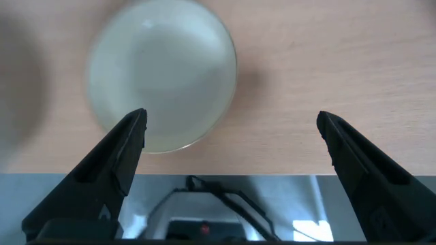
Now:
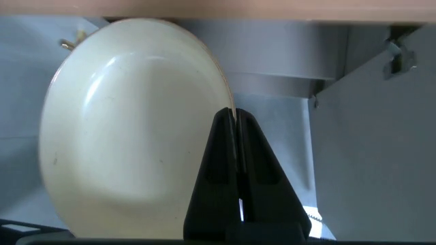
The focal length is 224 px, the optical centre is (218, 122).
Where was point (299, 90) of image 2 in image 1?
hidden
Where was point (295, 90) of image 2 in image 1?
hidden
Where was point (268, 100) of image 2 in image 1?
hidden
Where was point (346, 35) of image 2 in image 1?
hidden
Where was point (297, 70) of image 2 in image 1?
hidden
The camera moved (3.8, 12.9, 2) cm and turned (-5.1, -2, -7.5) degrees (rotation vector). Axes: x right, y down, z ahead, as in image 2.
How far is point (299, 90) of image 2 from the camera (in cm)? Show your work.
In image 1: hidden, so can't triangulate
Depth ≈ 77.8 cm
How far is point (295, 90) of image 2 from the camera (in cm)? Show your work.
In image 1: hidden, so can't triangulate
Depth ≈ 78.2 cm
